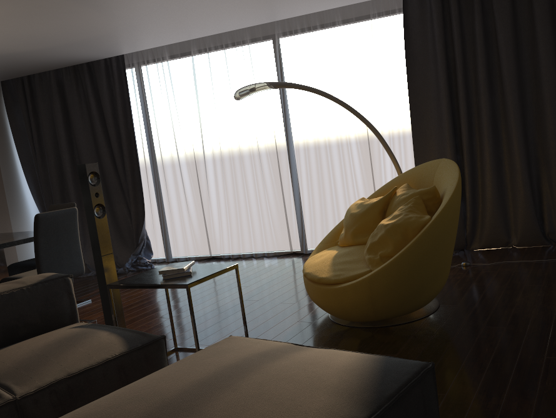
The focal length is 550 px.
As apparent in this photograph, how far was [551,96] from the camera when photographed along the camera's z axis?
15.1 ft

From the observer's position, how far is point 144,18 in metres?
5.02

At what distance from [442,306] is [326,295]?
0.89 metres

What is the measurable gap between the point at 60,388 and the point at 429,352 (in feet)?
5.94

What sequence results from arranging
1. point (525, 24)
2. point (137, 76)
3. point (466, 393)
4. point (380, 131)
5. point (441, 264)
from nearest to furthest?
point (466, 393), point (441, 264), point (525, 24), point (380, 131), point (137, 76)

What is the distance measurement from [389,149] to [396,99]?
1204 mm

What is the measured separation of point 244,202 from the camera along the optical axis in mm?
6625

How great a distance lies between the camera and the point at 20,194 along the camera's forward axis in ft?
25.6

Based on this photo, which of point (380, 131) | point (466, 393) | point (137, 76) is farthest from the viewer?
point (137, 76)

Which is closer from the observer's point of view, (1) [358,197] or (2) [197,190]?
(1) [358,197]

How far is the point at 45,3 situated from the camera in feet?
14.3

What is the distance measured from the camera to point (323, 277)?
349cm

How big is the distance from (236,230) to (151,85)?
79.5 inches

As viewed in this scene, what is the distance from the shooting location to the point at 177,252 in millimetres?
7087

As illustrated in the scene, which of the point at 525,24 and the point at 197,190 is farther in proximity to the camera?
the point at 197,190

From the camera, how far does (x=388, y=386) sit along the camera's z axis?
1.77 metres

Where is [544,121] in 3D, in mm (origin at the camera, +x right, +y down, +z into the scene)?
(2399, -787, 4710)

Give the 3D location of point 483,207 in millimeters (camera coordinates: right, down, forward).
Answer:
(1981, -11, 5135)

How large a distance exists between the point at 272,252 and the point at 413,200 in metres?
3.17

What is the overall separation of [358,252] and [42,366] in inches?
78.4

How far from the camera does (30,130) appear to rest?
7.61 metres

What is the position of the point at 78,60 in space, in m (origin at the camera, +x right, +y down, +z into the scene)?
(-2.23, -1.68, 6.56)

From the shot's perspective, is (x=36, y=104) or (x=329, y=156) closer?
(x=329, y=156)
